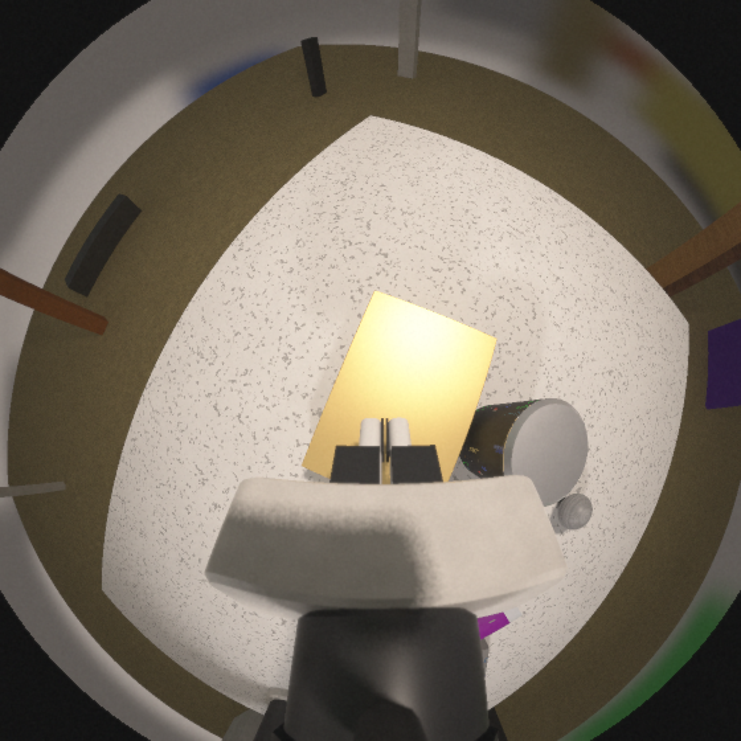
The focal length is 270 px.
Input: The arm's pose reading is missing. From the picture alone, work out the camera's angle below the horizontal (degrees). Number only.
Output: 81
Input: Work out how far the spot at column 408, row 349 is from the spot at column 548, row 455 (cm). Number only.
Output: 13.4
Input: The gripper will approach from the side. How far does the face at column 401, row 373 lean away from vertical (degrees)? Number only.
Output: 90
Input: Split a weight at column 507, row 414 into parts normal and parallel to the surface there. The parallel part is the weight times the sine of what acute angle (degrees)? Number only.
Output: 90
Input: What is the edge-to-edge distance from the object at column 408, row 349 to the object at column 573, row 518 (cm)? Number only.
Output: 15.5
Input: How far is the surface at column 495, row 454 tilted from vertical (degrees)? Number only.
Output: 0
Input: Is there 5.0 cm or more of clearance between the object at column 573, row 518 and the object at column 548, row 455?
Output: yes
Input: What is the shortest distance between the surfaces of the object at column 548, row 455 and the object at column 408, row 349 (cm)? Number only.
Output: 0.6
